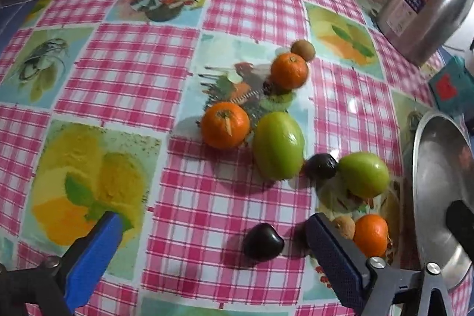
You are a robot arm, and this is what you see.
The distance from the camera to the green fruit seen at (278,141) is 15 centimeters.
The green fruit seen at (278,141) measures 4 centimeters across.
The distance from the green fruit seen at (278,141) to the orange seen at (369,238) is 11 centimeters.
